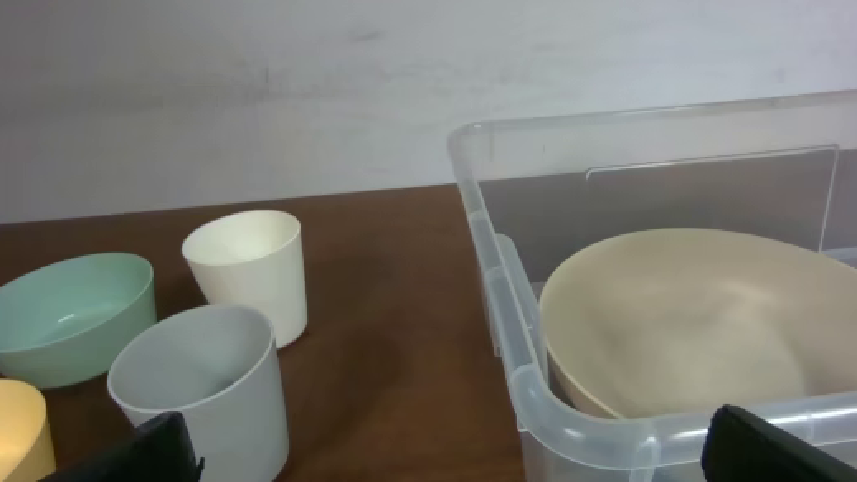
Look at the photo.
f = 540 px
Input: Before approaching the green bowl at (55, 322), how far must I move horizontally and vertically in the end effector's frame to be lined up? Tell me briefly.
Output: You'd move 314mm to the left and 162mm down.
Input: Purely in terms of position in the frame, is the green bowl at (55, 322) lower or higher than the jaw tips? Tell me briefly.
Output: In the frame, the green bowl at (55, 322) appears higher than the jaw tips.
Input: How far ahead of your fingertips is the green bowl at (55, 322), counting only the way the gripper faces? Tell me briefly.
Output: 275mm forward.
